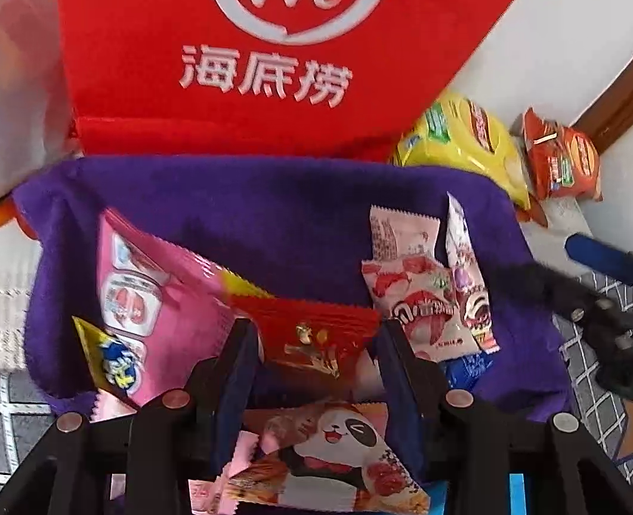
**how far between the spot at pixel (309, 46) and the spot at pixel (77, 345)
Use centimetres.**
Around 19.0 centimetres

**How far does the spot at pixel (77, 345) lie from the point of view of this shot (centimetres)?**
Around 14.3 centimetres

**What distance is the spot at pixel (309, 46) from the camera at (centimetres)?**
Around 16.9 centimetres

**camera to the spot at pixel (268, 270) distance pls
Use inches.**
Around 8.9 inches

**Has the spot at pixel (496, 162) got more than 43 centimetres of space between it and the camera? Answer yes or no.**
No

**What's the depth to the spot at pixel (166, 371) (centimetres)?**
Around 12.1 centimetres

